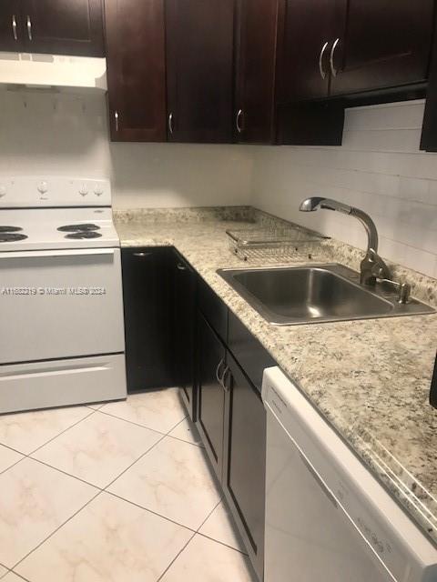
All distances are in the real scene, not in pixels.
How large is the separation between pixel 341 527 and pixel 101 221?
7.17 feet

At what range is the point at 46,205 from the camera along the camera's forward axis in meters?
2.55

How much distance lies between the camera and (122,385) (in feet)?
8.04

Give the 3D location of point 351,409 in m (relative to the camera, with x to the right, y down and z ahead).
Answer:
(0.25, 0.22, 0.86)

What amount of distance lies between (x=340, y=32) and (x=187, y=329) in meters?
1.33

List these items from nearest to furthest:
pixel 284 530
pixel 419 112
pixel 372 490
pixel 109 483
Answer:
pixel 372 490 → pixel 284 530 → pixel 419 112 → pixel 109 483

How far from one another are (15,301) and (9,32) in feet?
3.98

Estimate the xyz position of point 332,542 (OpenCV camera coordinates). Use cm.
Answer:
(20, 43, 79)

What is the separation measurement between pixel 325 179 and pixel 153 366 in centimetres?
130

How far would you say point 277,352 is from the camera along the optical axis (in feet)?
3.61

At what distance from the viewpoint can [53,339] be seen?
89.5 inches

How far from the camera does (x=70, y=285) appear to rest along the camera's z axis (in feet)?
7.25

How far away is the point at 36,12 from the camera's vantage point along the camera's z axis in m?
2.07

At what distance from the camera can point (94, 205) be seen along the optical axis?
8.55 feet

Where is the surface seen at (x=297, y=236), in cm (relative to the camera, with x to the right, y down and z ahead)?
(39, -27, 227)

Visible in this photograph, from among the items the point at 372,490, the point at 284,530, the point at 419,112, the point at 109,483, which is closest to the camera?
the point at 372,490

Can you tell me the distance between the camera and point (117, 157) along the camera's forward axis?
8.79 feet

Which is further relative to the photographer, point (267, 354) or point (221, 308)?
point (221, 308)

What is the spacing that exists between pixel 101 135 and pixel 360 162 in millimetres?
1504

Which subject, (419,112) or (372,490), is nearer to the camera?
(372,490)

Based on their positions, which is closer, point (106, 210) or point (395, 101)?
point (395, 101)

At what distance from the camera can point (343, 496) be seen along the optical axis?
742mm

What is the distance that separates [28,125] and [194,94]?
36.6 inches
